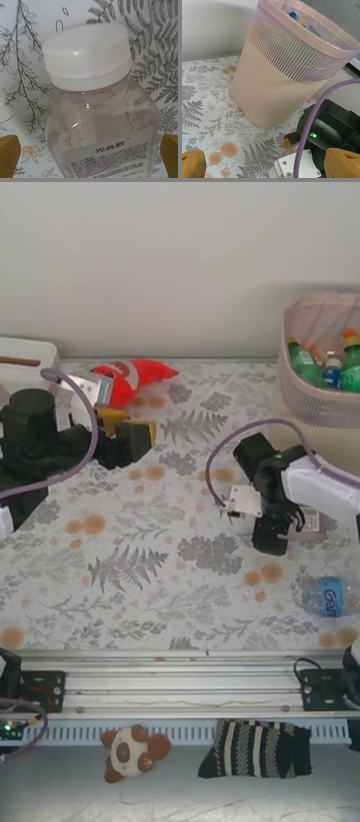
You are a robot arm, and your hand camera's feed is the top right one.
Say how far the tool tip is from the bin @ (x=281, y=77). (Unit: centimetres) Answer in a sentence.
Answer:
It measures 28.7 cm.
